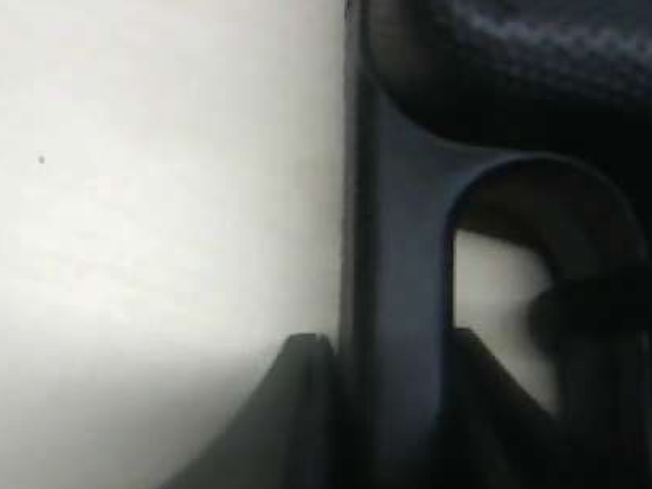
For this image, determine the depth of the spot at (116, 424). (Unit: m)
0.125 meters
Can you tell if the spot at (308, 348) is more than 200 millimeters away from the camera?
nope
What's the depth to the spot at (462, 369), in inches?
4.1 inches
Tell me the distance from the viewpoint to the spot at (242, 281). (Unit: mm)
132 millimeters
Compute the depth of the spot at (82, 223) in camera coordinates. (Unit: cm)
13.1 centimeters
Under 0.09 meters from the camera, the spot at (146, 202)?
nope
